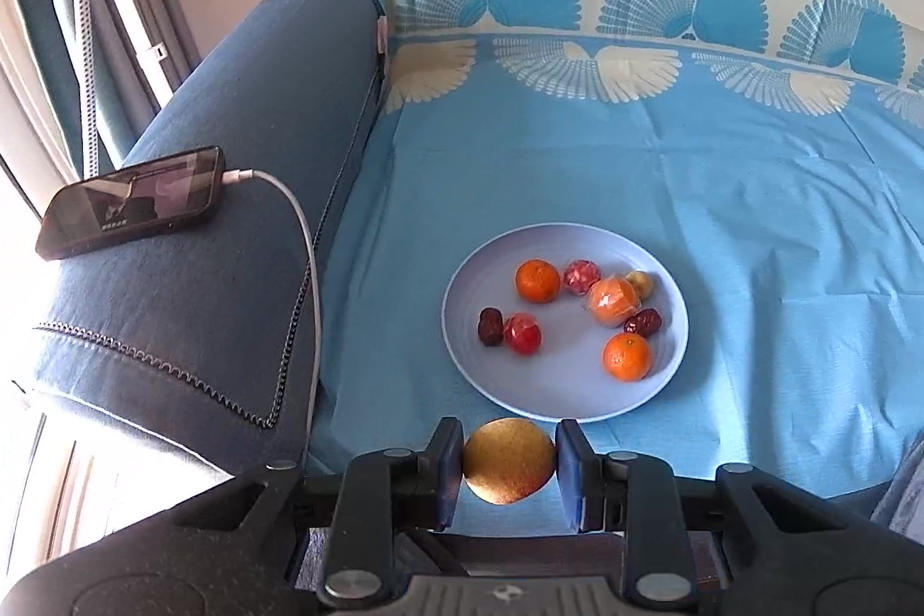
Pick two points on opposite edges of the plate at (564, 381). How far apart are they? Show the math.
Actual size ≈ 20.0 cm
Edge pixels: (441, 322), (687, 322)
Size in the image = 687 − 441 = 246 px
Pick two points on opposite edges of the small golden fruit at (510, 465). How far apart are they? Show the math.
Actual size ≈ 2.2 cm
Edge pixels: (489, 422), (526, 496)
Size in the image = √((526 − 489)² + (496 − 422)²) = 83 px
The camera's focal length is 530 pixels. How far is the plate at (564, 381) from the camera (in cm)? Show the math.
Distance from the camera = focal length × actual size / size in the image = 530 × 20.0 / 246 = 43.1 cm
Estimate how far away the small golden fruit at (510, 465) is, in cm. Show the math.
Distance from the camera = focal length × actual size / size in the image = 530 × 2.2 / 83 = 14.0 cm
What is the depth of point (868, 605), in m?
0.047
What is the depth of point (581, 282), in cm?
44.2
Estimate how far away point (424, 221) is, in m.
0.509
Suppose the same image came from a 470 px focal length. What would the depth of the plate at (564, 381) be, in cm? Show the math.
Distance from the camera = focal length × actual size / size in the image = 470 × 20.0 / 246 = 38.2 cm
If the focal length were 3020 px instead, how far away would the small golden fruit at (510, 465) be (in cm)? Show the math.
Distance from the camera = focal length × actual size / size in the image = 3020 × 2.2 / 83 = 80.0 cm
